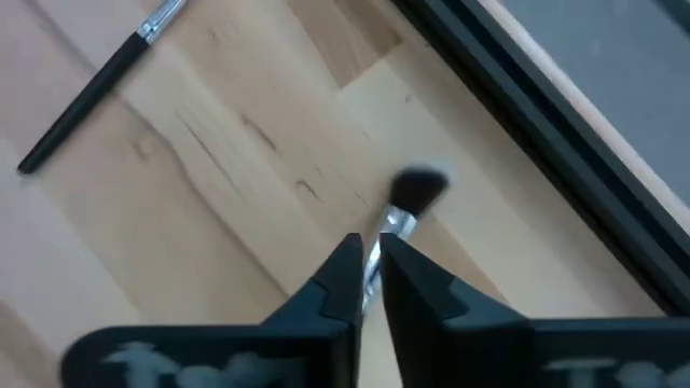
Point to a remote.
I can't tell, because I don't see any remote.
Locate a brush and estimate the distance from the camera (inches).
(410, 205), 6 inches
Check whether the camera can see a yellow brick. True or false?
false
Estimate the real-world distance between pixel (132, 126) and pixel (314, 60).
4 inches
